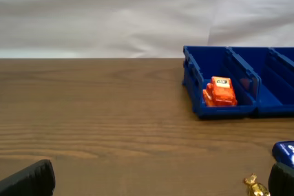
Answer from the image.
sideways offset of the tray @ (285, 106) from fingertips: Right by 20.8 cm
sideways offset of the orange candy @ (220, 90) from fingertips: Right by 9.4 cm
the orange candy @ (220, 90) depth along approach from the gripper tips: 29.3 cm
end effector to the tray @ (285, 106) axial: 28.0 cm
